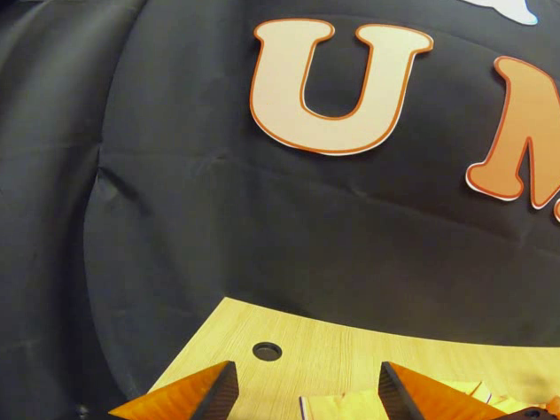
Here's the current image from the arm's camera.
Query: I'd like the distance from the camera to the point at column 497, row 146.
Result: The depth of the point at column 497, row 146 is 369 millimeters.
Query: From this vantage point, how far off is the point at column 283, row 320?
Result: The point at column 283, row 320 lies at roughly 565 millimeters from the camera.
Query: Camera-to-point at column 431, row 261 range?
Result: In camera coordinates, the point at column 431, row 261 has a depth of 481 millimeters.
Query: please estimate depth for the point at column 403, row 159
Result: Measured from the camera, the point at column 403, row 159 is 444 millimeters away.
Query: Could you estimate how far the point at column 429, row 308 is from the camera?
Result: The distance between the lens and the point at column 429, row 308 is 510 millimeters.
Query: How far into the scene is the point at column 173, row 58, counting from the camera?
Result: The distance from the camera to the point at column 173, row 58 is 462 millimeters.
